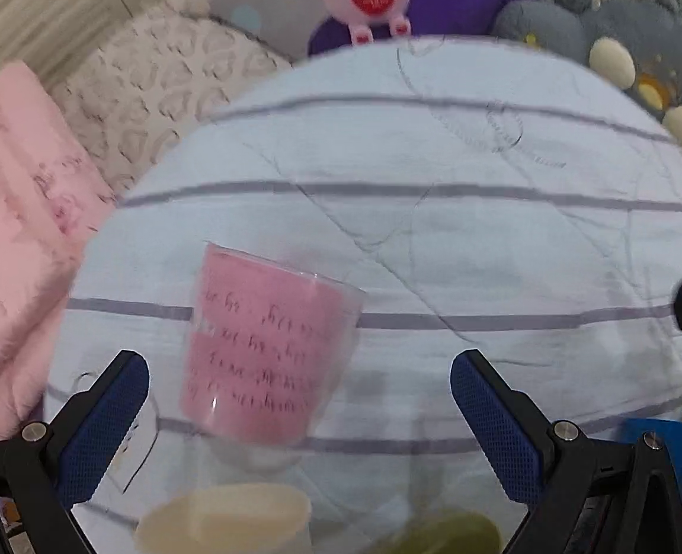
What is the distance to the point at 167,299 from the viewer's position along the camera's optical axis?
0.583ft

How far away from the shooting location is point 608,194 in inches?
7.03

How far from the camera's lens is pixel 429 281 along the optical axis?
0.174 m

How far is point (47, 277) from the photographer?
0.408m

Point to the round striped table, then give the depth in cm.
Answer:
(454, 191), 18.4 cm

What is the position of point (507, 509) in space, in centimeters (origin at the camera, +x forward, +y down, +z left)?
(14.4, 11.8, -8.7)

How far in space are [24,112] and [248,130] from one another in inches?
32.61

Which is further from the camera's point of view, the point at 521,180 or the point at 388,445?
the point at 521,180

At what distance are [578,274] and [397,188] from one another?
112mm

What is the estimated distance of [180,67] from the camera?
77.3cm

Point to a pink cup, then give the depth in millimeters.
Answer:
(267, 348), 120 millimeters

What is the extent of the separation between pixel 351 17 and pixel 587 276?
40.2 cm

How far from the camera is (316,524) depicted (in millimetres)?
148

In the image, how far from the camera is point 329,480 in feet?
0.502

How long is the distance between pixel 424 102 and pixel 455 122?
0.023 m

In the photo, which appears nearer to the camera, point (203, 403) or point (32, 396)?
point (203, 403)

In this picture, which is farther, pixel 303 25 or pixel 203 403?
pixel 303 25

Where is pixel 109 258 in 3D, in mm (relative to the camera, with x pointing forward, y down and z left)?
(186, -9, 137)

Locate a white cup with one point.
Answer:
(234,552)

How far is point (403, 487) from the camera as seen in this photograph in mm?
151
